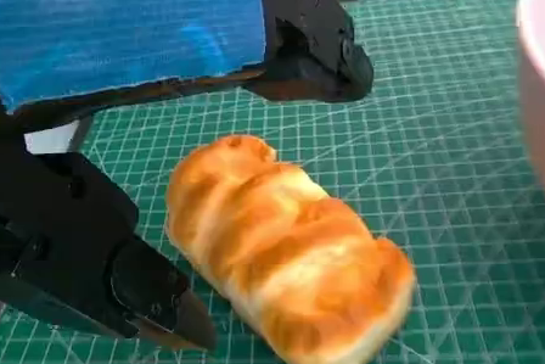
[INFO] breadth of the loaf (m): 0.05
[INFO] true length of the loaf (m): 0.11
